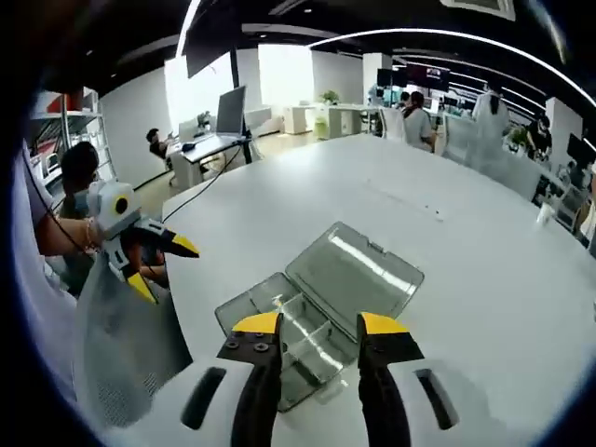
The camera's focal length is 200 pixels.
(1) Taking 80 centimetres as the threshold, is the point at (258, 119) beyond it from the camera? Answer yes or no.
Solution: yes
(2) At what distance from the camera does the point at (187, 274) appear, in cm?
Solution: 33.3 centimetres
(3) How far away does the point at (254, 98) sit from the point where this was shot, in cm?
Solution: 385.6 centimetres
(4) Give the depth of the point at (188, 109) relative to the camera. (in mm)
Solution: 3064 millimetres
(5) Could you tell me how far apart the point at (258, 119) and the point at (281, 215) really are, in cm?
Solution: 209.5 centimetres
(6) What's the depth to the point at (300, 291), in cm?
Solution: 25.3 centimetres
